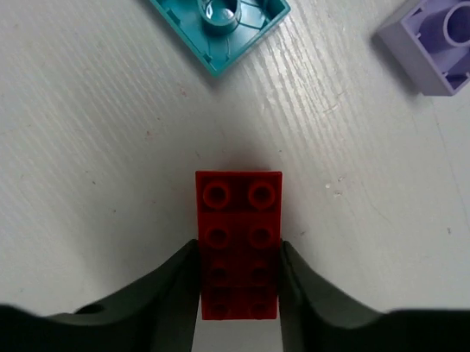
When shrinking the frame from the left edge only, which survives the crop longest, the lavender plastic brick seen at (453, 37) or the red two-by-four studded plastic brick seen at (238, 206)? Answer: the lavender plastic brick
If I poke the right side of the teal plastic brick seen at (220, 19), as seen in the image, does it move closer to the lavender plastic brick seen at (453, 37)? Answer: no
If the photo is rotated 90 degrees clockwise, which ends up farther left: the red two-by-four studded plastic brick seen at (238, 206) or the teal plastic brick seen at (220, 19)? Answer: the red two-by-four studded plastic brick
